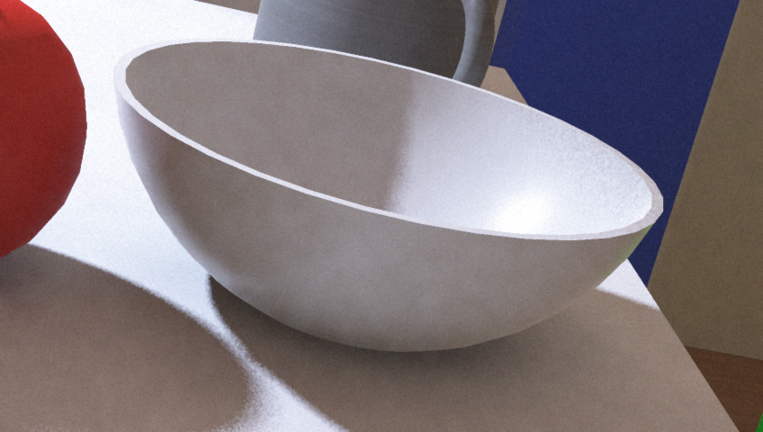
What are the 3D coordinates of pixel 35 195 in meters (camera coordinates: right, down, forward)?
(-0.076, -0.004, 0.334)

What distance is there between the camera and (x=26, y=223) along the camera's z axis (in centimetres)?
33.8

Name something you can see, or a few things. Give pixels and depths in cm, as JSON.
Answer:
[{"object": "bowl", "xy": [379, 164], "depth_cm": 44.7}]

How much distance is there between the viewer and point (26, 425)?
11.73 inches

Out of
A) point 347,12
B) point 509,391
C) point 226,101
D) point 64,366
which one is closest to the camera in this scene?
point 64,366

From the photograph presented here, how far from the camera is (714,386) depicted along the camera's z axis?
292.5cm

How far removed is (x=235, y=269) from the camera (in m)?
0.348

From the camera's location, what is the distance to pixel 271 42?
44.1 cm

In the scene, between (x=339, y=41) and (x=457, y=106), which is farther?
(x=339, y=41)

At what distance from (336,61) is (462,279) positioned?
0.442 ft

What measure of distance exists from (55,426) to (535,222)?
17.0 centimetres

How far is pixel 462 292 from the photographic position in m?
0.335

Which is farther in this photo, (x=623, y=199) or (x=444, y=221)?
(x=444, y=221)

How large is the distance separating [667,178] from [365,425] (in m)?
1.639

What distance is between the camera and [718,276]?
304.8cm

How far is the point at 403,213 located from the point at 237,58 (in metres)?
0.066

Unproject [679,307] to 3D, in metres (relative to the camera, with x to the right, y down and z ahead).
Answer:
(0.603, 0.185, 3.063)

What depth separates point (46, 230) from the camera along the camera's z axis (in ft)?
1.291
